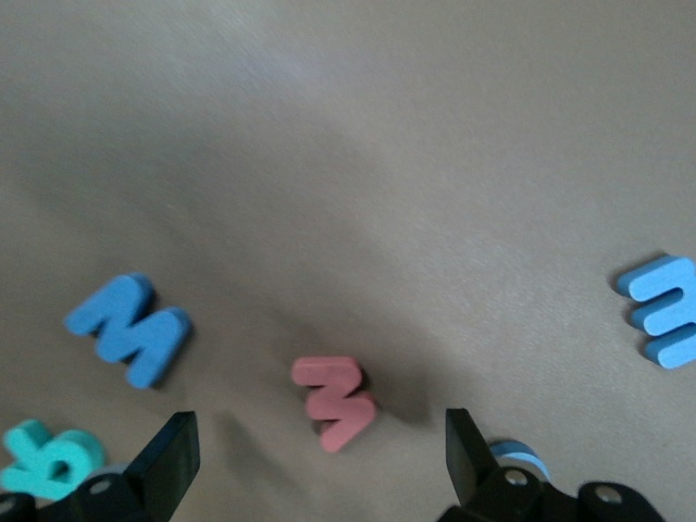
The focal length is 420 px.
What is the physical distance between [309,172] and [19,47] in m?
0.115

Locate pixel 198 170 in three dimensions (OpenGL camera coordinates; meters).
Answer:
(-0.056, 0.034, -0.155)

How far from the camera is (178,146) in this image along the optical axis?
0.506 ft

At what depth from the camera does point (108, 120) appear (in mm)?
154

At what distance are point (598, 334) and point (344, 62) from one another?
137 mm

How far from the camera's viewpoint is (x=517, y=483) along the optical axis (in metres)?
0.101

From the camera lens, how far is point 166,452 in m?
0.124

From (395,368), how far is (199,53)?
0.136 m

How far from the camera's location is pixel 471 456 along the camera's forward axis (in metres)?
0.117

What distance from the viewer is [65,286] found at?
16.0 cm

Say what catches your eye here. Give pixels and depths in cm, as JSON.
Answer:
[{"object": "teal letter", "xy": [49, 457], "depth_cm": 15.9}]

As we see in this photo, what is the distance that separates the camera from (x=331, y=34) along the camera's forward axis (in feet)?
0.489

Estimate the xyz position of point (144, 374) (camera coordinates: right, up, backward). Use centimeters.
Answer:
(-7.6, -4.1, -15.4)

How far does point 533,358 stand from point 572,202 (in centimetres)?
5.9

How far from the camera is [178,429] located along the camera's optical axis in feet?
0.439
